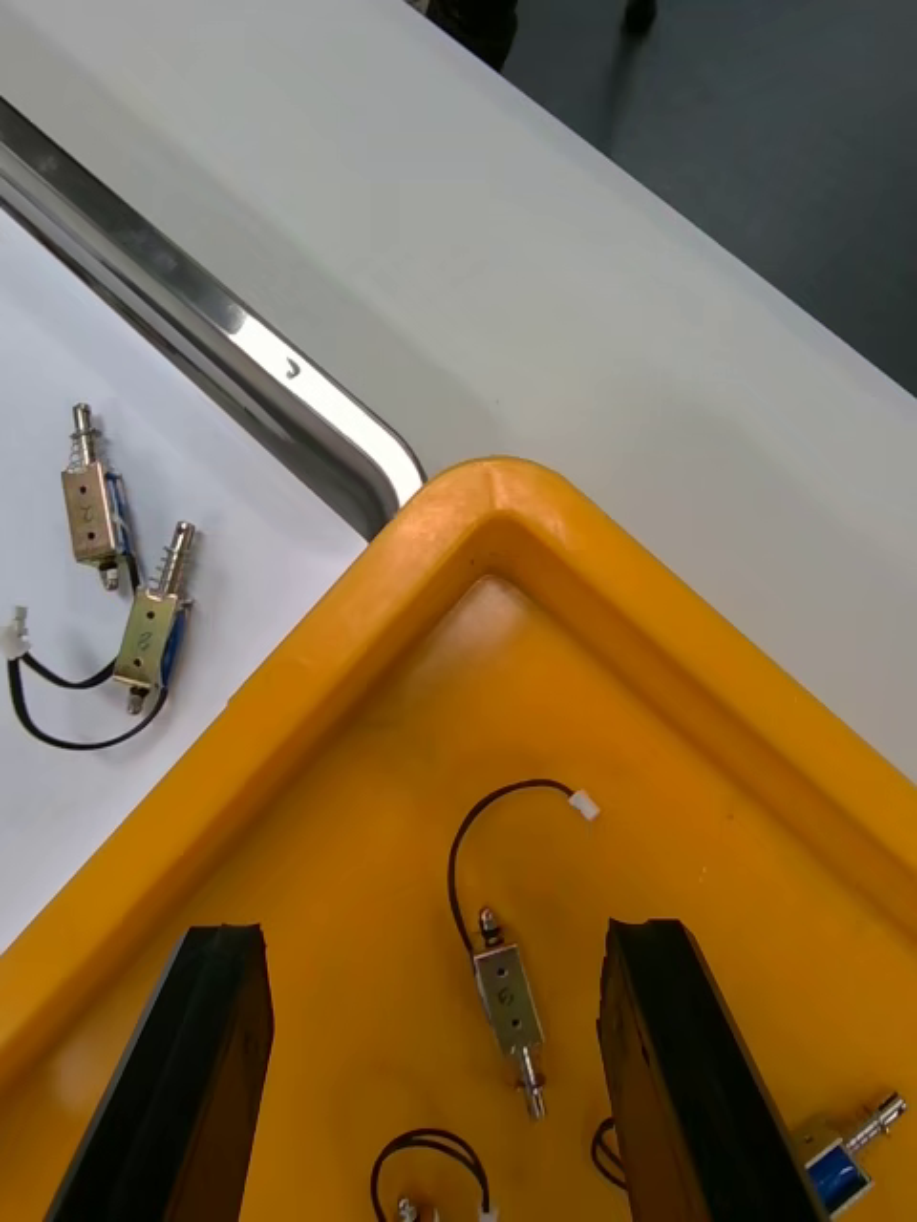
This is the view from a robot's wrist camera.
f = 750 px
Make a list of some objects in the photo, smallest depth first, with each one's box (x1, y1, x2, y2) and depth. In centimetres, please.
- small metal solenoid: [797, 1092, 907, 1218], 21.6 cm
- small metal solenoid: [474, 907, 546, 1121], 22.3 cm
- small metal solenoid: [397, 1197, 439, 1222], 22.5 cm
- silver metal tray: [0, 99, 424, 538], 23.1 cm
- small metal solenoid: [113, 521, 195, 714], 23.7 cm
- small metal solenoid: [61, 403, 132, 590], 24.4 cm
- orange plastic tray: [0, 460, 917, 1222], 24.7 cm

